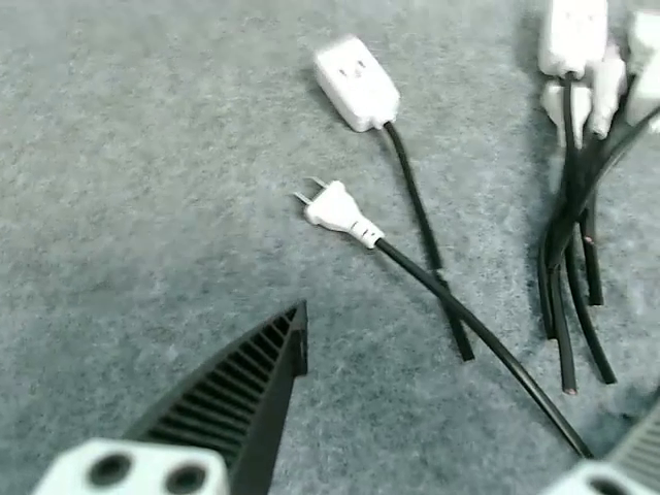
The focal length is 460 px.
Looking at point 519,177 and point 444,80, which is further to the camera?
point 444,80

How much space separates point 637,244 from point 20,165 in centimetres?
33.9

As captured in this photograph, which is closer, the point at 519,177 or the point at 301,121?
the point at 519,177

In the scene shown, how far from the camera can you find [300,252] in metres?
0.237

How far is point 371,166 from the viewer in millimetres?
253

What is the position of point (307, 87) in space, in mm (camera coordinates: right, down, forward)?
(-13, -96, 280)

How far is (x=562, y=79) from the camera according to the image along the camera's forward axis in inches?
9.90

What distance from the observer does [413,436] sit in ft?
0.653

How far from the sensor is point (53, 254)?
0.253m

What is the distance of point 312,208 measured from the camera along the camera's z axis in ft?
0.766

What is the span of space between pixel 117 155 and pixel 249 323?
134 mm

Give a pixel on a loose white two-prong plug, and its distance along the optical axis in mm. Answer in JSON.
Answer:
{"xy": [335, 211], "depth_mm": 231}

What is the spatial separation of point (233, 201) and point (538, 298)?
16.1 cm

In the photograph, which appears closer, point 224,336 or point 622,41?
point 224,336

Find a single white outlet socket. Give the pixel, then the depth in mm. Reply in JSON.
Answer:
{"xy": [356, 70], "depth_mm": 256}

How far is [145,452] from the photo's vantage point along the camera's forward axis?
0.243 feet

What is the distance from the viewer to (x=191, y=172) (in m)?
0.264

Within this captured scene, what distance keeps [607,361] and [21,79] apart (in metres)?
0.377

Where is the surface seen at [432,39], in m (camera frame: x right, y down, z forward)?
(0.063, -0.126, 0.284)
